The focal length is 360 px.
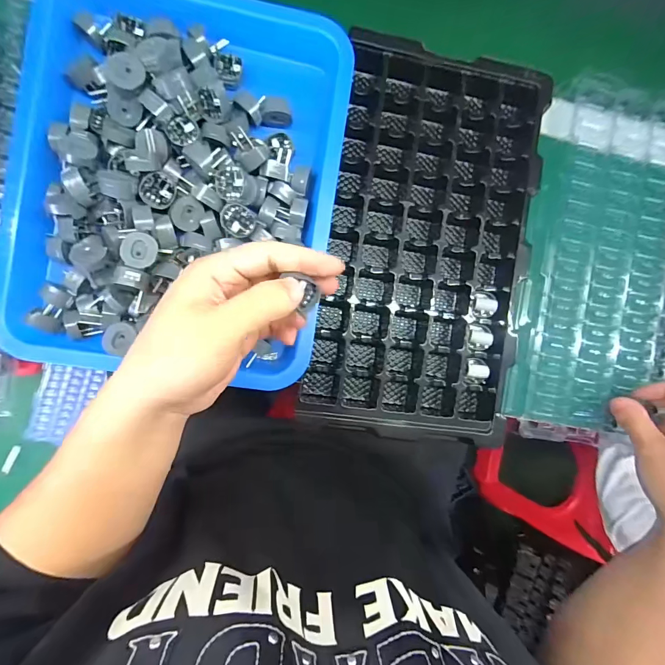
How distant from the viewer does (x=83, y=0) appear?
0.976 ft

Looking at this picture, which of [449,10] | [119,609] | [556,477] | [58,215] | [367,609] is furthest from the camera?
[449,10]

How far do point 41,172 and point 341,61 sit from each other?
0.273 meters

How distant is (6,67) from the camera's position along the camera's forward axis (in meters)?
0.291

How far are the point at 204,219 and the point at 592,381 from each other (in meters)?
0.421

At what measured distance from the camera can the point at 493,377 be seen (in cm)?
34.7

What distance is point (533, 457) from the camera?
1257 millimetres

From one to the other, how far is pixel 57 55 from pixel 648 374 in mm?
623

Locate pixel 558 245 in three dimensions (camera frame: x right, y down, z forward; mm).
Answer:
(229, -88, 366)

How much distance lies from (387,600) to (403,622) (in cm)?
1.6

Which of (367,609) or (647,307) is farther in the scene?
(647,307)

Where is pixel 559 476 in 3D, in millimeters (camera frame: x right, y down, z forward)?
(723, 459, 1149)

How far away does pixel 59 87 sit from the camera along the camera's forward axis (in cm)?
30.3

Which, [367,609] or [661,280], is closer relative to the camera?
[367,609]

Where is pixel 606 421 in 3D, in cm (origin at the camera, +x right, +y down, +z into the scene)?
(28.5, 9.3, 37.6)

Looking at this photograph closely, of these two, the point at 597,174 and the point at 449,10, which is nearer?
the point at 597,174

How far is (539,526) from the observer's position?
2.814ft

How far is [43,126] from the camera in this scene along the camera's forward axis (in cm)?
29.9

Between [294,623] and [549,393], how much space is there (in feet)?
1.025

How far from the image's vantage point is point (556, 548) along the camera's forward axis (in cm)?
91.9

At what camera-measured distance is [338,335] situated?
0.327 m

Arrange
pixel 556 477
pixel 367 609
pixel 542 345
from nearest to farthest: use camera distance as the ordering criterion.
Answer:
pixel 367 609 < pixel 542 345 < pixel 556 477

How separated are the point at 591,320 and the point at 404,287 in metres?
0.198
